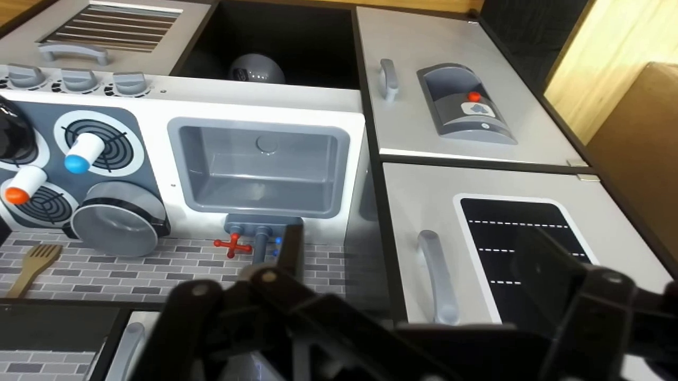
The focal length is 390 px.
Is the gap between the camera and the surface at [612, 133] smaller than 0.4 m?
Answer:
no
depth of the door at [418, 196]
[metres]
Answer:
0.441 m
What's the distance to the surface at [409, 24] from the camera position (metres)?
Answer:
0.822 m
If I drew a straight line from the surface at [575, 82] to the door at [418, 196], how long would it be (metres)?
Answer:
0.475 m
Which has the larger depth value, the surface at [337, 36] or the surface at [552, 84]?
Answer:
the surface at [337, 36]
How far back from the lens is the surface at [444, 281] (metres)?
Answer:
0.327 m
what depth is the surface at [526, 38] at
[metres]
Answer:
1.352 m
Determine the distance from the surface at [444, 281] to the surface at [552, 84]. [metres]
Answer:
0.557 m
